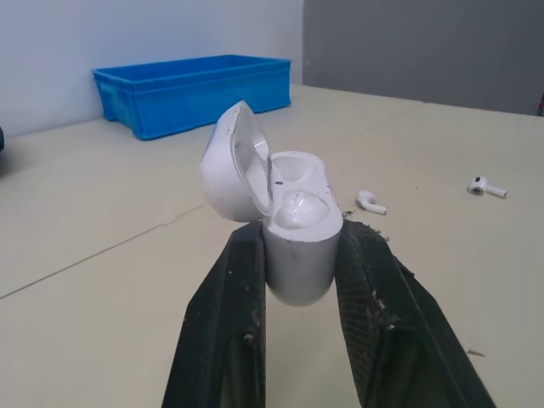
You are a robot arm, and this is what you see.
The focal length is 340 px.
- How far off is the surface at (322, 201) from whoever took this picture? No need to be exact.
- approx. 4 inches
- How far off is the case @ (289, 216) from whoever took this picture? No need to be exact.
- approx. 3 inches
- How far off is the surface at (351, 274) from whoever took this picture? No need to be exact.
- approx. 3 inches
- How far off is the surface at (444, 192) from whoever took this picture? No need to be exact.
- approx. 12 inches
- How far off is the surface at (303, 297) from whoever took this picture? No need to be exact.
- approx. 3 inches
